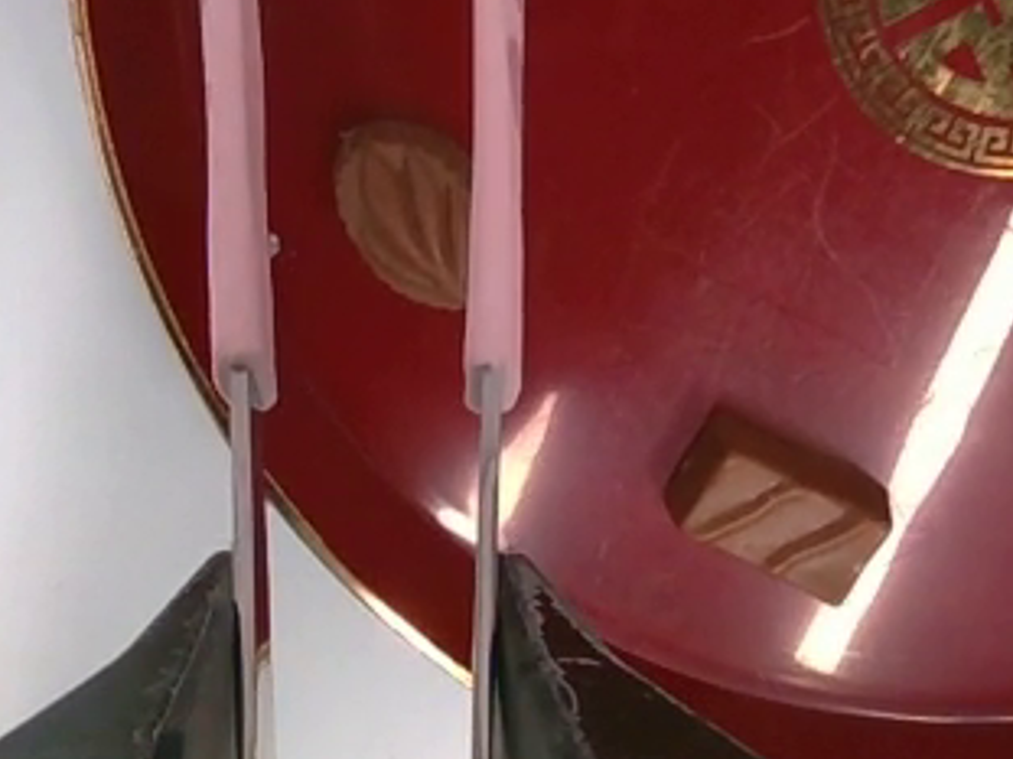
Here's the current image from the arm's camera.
Query: Next: overall length of the chocolate @ (783, 506).
Result: 3.6 cm
Query: Ignore everything else; how wide is the chocolate @ (783, 506)?
Result: 2.3 cm
Query: I'd like the distance from the camera to the chocolate @ (783, 506).
Result: 21.6 cm
